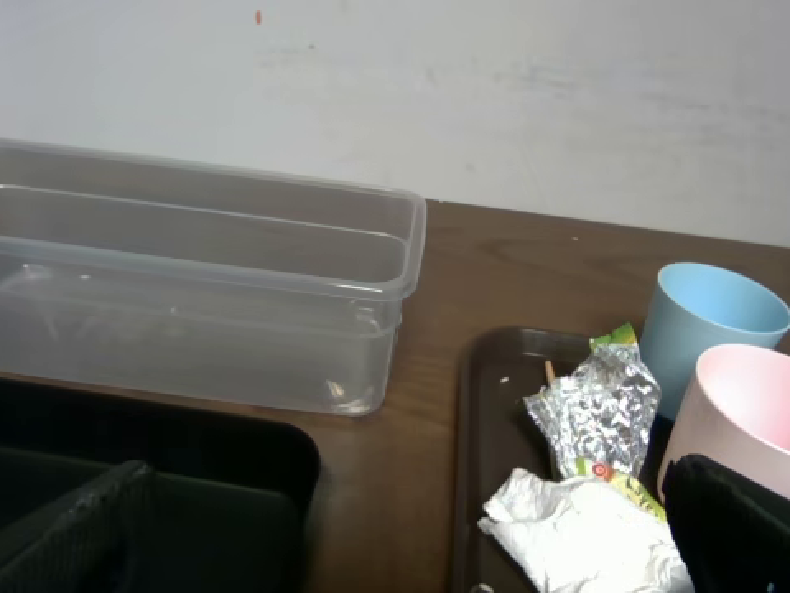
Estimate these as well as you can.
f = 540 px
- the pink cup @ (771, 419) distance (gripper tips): 0.254 meters
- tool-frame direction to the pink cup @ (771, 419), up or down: Down
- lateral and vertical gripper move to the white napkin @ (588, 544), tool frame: Right 0.074 meters, down 0.123 meters
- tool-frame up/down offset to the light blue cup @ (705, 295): Down 0.080 meters
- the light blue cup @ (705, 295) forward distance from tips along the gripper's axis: 0.242 meters
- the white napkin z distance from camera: 0.228 meters
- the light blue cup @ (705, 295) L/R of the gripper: Right
